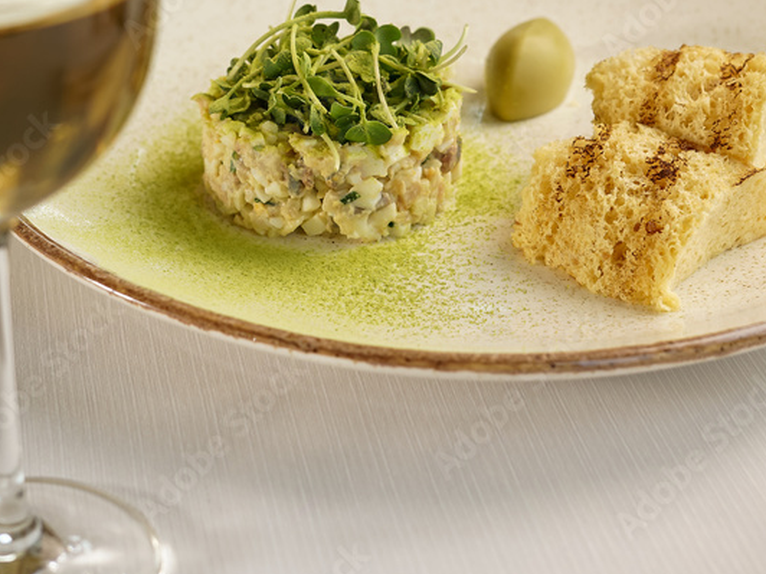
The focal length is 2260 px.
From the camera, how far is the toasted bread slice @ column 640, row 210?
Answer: 63.0 centimetres.
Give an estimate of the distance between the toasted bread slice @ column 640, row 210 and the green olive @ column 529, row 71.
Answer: 11.5 centimetres.
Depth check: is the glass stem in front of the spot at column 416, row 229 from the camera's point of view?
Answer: Yes.
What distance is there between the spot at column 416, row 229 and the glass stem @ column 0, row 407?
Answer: 17.4 centimetres.
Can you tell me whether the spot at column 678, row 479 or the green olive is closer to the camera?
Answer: The spot at column 678, row 479.
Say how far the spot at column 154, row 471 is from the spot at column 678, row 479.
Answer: 13.7 centimetres.
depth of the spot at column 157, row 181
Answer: 69.4 centimetres.
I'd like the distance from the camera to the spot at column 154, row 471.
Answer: 59.6 centimetres.
